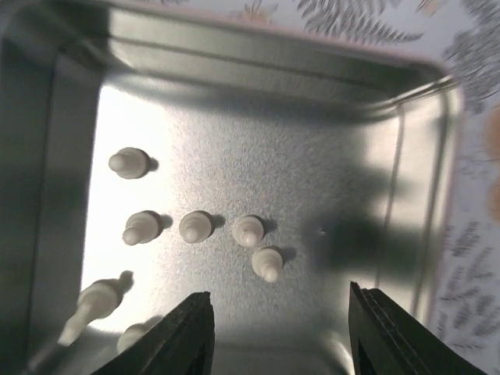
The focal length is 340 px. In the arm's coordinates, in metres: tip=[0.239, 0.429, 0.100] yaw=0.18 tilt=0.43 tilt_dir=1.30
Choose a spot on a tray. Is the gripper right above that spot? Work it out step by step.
Tray: pixel (28, 157)
Going straight down, the gripper lands at: (260, 247)
Gap right in the image ≈ -0.105 m
Gap up in the image ≈ 0.048 m
Image right, in the arm's axes = (cos(yaw), sin(yaw)) = (cos(0.18), sin(0.18)) = (0.984, 0.179)
Image up, in the arm's axes = (-sin(yaw), cos(yaw)) = (-0.179, 0.984)
Move = gap right × image right + gap up × image up = -0.105 × (0.984, 0.179) + 0.048 × (-0.179, 0.984) = (-0.112, 0.028) m
New position = tip + move = (0.239, 0.429) + (-0.112, 0.028) = (0.127, 0.457) m
Length of the move = √((-0.112)² + 0.028²) = 0.115 m
Lined up (within 0.02 m)? 0.115 ≥ 0.02, so no
